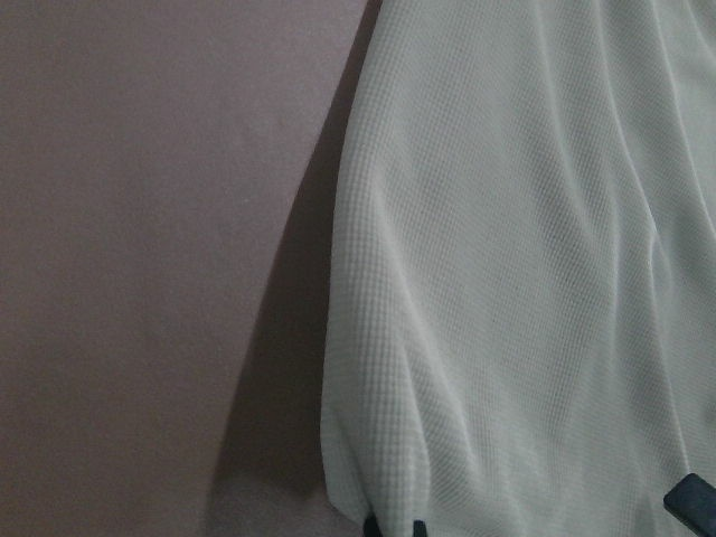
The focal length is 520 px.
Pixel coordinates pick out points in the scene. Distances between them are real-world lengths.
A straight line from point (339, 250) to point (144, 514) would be 0.093m long.
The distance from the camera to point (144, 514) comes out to 0.141m.
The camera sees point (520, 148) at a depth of 0.233m.
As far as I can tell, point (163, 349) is 0.146m from the camera.
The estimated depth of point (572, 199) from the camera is 0.246m.
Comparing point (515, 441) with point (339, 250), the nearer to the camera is point (339, 250).
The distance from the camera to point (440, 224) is 0.201m.
